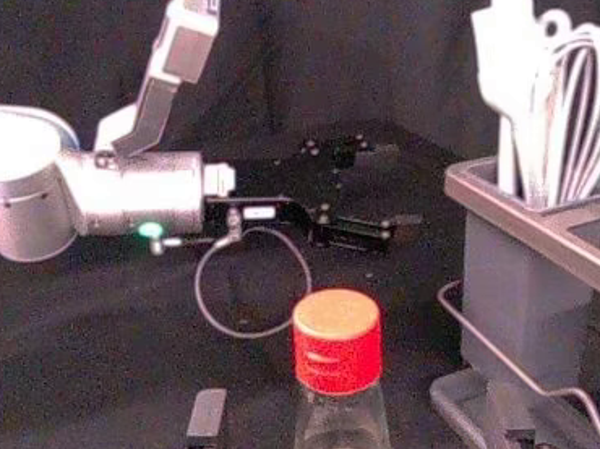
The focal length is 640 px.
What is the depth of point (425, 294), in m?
0.527
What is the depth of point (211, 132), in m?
0.888
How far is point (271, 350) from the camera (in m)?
0.465
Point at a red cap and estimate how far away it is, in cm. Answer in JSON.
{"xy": [338, 347], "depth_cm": 20.0}
